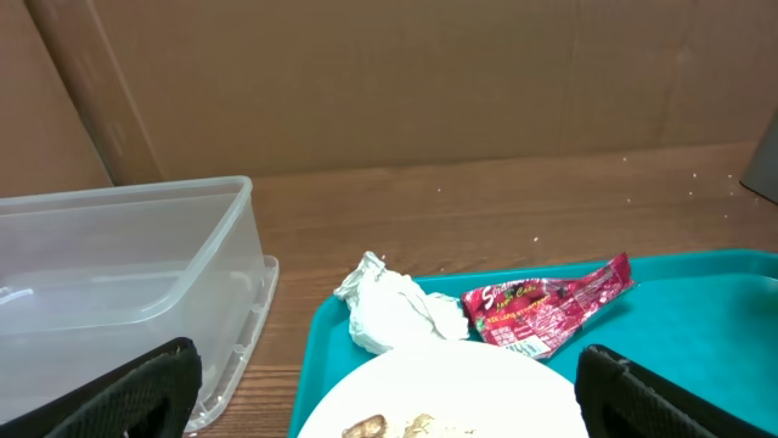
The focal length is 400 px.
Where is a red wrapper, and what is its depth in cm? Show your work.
Pixel: (528, 314)
Edges: (479, 330), (612, 298)
Size in pixels = sqrt((612 - 479)**2 + (330 - 298)**2) = 137 px
Real size ~ 10.6 cm
Distance = focal length * real size / size in pixels = 400 * 10.6 / 137 = 30.9 cm
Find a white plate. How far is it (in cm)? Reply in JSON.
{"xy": [474, 383], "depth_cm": 25.5}
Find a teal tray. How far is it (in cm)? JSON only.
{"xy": [689, 324], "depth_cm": 29.7}
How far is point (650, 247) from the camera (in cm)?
38.4
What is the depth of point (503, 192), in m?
0.510
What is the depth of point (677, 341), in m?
0.285
